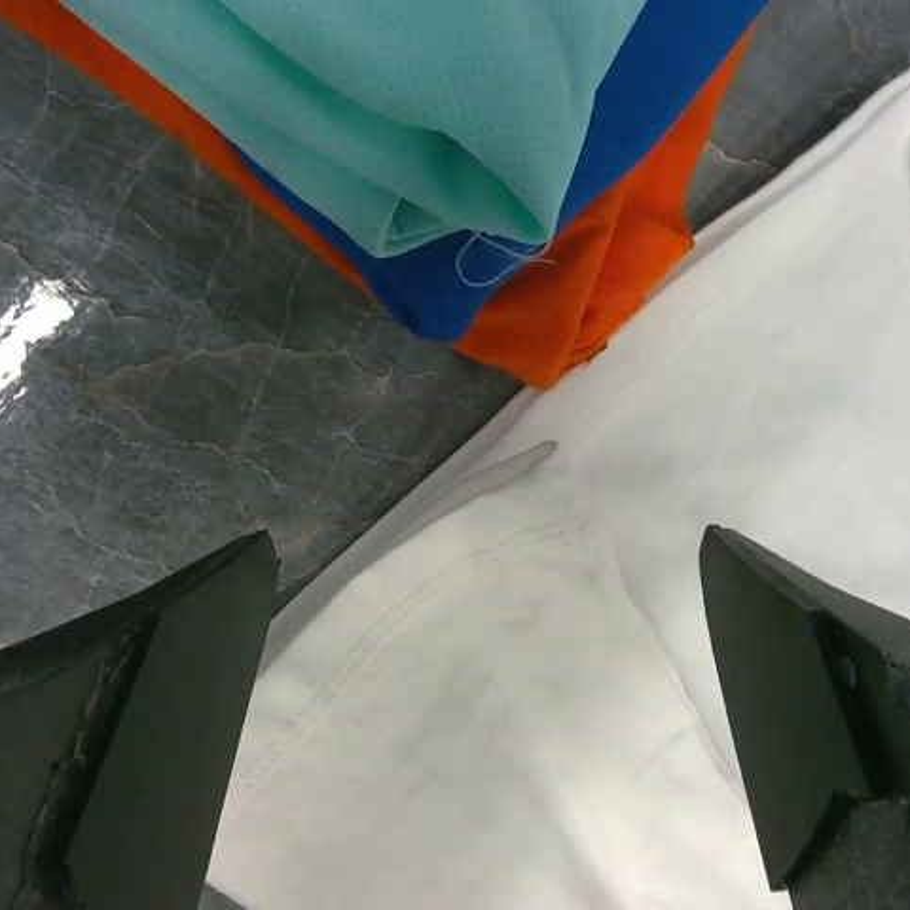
Prompt: How far off are the gripper fingertips from the white cloth near (473, 734)? Tell me briefly.
Response: Straight-line range from the fingertips to the white cloth near (473, 734): 8.2 centimetres.

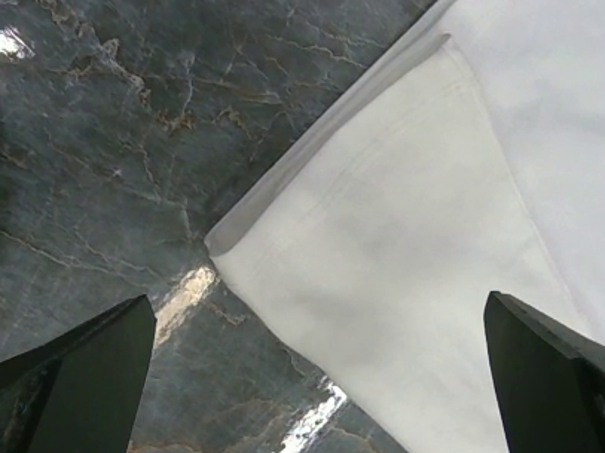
Prompt: How far off are the gripper fingertips from the white cloth near (568, 144)? Tell me briefly.
Response: Straight-line range from the fingertips to the white cloth near (568, 144): 18.9 centimetres.

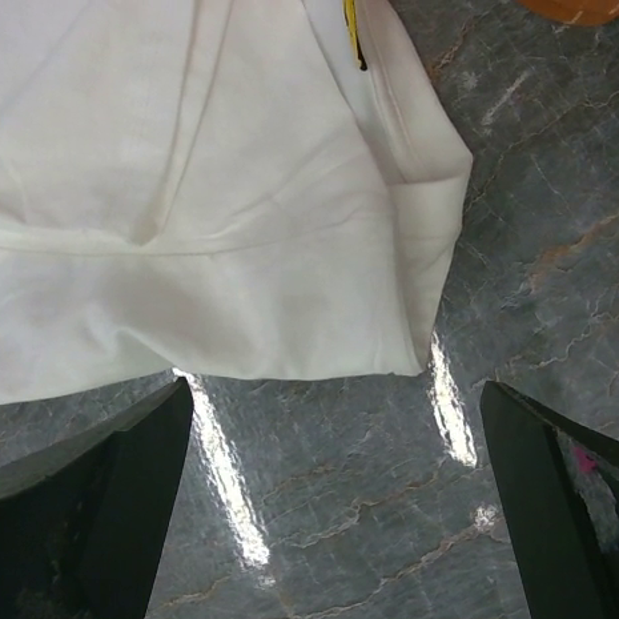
Prompt: How far off are the gripper fingertips from the white cloth near (165, 183)? Tell me briefly.
Response: Straight-line range from the fingertips to the white cloth near (165, 183): 14.1 centimetres.

